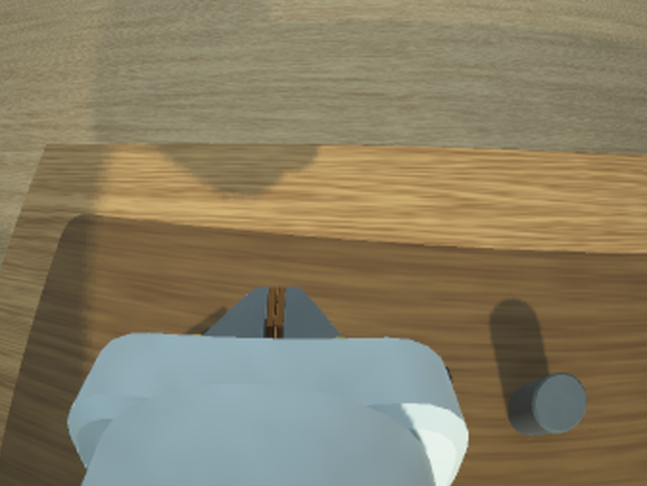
What is the true 3D distance from the point at column 47, row 120 to the cylinder at column 548, row 406?
A. 1483.2 cm
B. 676.0 cm
C. 308.1 cm
D. 140.4 cm
D
Report the depth value at the point at column 25, row 375.
A. 26.0 cm
B. 13.3 cm
C. 6.8 cm
D. 50.7 cm
A
How much more distant than the cylinder at column 548, row 406 is the point at column 388, row 193?
A. 39.2 cm
B. 9.9 cm
C. 5.0 cm
D. 19.7 cm
B
